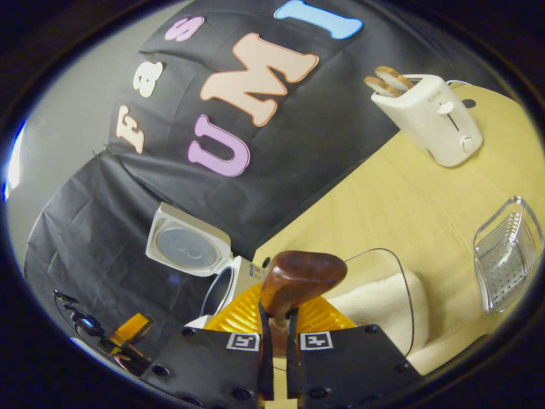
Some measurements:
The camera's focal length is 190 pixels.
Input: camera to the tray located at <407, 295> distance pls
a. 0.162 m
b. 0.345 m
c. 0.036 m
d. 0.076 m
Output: a
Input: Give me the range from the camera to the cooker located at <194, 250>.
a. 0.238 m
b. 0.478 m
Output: b
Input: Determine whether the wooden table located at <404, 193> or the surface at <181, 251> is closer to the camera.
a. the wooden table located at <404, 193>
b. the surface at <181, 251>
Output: a
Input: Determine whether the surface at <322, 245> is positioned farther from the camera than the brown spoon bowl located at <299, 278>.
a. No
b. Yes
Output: b
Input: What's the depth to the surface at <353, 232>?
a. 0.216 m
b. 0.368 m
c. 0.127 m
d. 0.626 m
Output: b
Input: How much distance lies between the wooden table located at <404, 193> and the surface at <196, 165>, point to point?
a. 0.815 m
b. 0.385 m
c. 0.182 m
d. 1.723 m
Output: a
